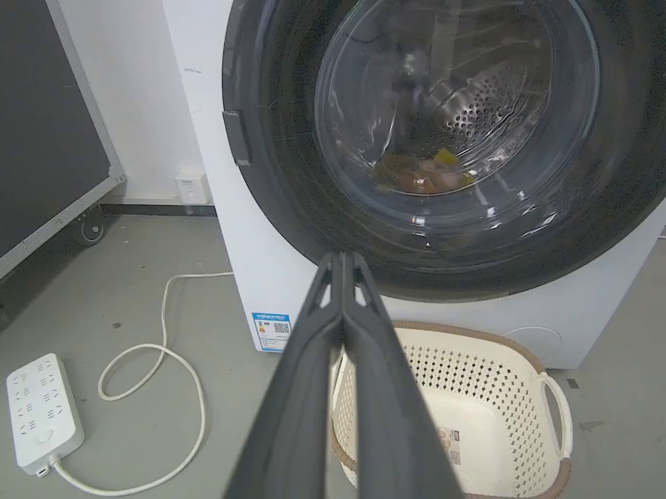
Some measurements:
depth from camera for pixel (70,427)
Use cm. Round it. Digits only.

59

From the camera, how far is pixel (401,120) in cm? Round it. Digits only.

42

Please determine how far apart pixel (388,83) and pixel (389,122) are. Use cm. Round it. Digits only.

5

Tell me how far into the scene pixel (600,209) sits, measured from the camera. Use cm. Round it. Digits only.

37

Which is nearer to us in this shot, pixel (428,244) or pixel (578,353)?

pixel (428,244)

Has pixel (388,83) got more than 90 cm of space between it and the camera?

no

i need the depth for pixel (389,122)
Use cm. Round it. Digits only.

42

